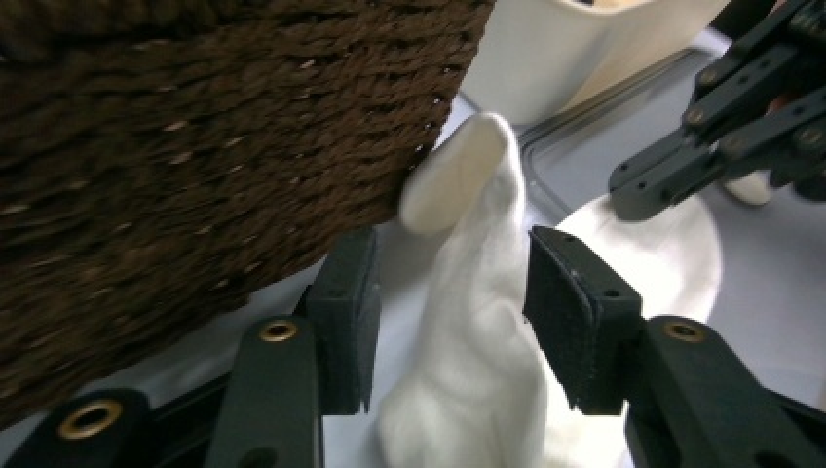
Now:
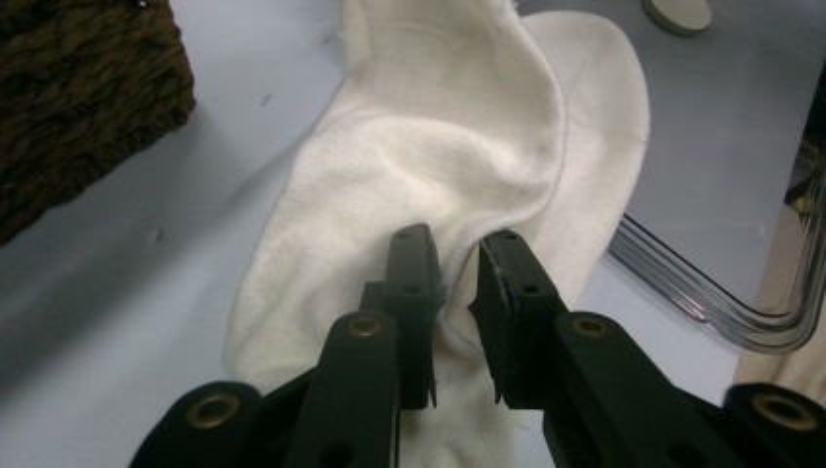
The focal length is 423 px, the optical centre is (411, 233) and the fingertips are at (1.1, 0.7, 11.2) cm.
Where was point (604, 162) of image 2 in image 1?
[684, 296]
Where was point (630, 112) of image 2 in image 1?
[706, 264]
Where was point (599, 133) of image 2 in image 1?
[680, 276]
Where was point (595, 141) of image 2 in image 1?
[678, 281]
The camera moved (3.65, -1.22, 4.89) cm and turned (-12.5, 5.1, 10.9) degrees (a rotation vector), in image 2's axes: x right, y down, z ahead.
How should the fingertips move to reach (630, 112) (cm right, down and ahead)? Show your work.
Match in image 1: (706, 264)
Lens distortion: small, but there's too little parallax to triangulate reliably
Depth by eye: about 12.6 cm
Right of the camera = (x - centre x) * depth / focal length = (630 - 411) * 12.6 / 423 = 6.5 cm
Down from the camera = (y - centre y) * depth / focal length = (112 - 233) * 12.6 / 423 = -3.6 cm
Offset = (right, down, depth) - fingertips = (6.5, -3.6, 12.6) - (1.1, 0.7, 11.2) = (5.4, -4.3, 1.4) cm
Would the fingertips close on that exact spot? no
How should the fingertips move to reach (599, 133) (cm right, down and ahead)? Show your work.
Match in image 1: (680, 276)
Lens distortion: small, but there's too little parallax to triangulate reliably
Depth by eye: about 12.1 cm
Right of the camera = (x - centre x) * depth / focal length = (599 - 411) * 12.1 / 423 = 5.4 cm
Down from the camera = (y - centre y) * depth / focal length = (133 - 233) * 12.1 / 423 = -2.9 cm
Offset = (right, down, depth) - fingertips = (5.4, -2.9, 12.1) - (1.1, 0.7, 11.2) = (4.3, -3.6, 0.9) cm
Would the fingertips close on that exact spot? no
